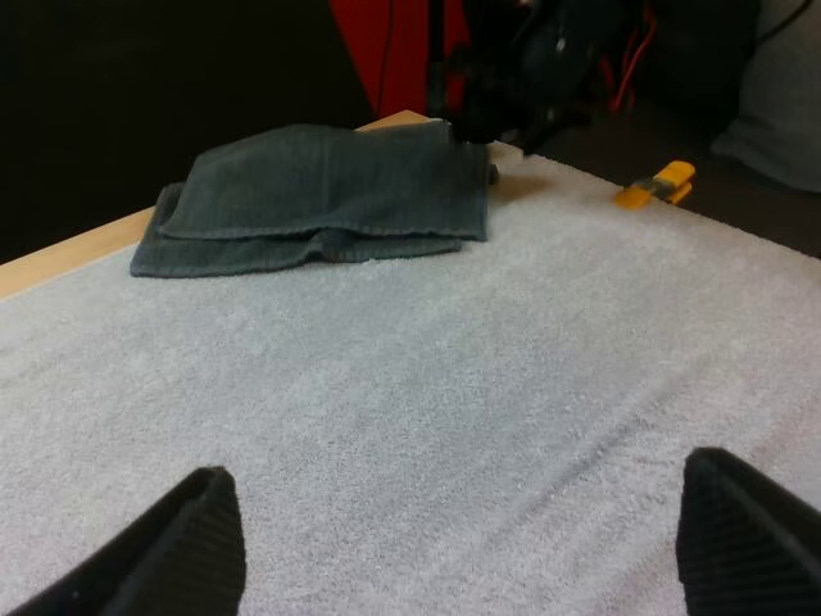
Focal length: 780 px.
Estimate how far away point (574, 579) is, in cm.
41.3
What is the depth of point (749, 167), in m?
1.369
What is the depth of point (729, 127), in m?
1.397
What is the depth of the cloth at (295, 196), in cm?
72.2
